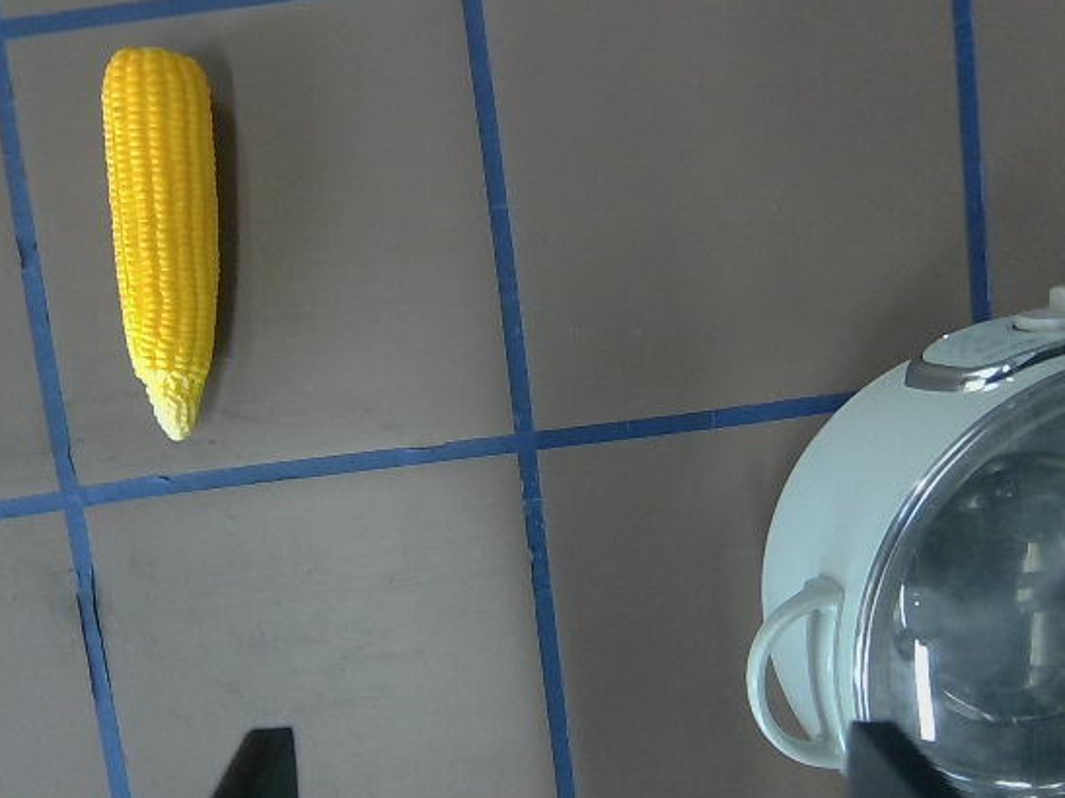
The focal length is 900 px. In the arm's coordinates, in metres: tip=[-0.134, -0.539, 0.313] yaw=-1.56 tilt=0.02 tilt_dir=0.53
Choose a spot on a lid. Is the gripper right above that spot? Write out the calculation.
Lid: pixel (984, 641)
Spot straight below the gripper: (524, 479)
Offset right in the picture ≈ 0.218 m
Offset up in the picture ≈ -0.072 m
Picture right, in the arm's axes = (cos(yaw), sin(yaw)) = (cos(-1.56), sin(-1.56)) = (0.011, -1.000)
Picture up, in the arm's axes = (-sin(yaw), cos(yaw)) = (1.000, 0.011)
Move = offset right × picture right + offset up × picture up = 0.218 × (0.011, -1.000) + (-0.072) × (1.000, 0.011) = (-0.070, -0.219) m
Target = tip + move = (-0.134, -0.539) + (-0.070, -0.219) = (-0.204, -0.758) m
Length of the move = √((-0.070)² + (-0.219)²) = 0.230 m
Lined up (within 0.02 m)? 0.230 ≥ 0.02, so no
